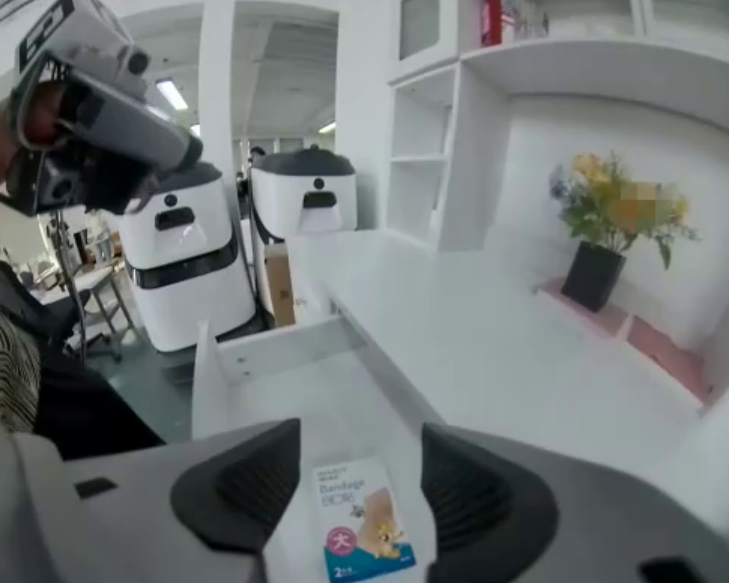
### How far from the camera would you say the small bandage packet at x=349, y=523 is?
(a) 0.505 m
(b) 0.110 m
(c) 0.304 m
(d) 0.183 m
d

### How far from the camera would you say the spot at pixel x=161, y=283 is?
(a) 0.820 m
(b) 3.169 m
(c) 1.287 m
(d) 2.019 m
a

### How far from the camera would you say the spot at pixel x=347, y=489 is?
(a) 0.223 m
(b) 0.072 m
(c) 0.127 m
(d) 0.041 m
a

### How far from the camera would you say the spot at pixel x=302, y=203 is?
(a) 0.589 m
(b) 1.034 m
b

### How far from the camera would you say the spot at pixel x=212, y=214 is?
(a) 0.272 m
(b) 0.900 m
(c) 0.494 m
b

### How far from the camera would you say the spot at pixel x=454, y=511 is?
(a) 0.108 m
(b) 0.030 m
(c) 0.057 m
c

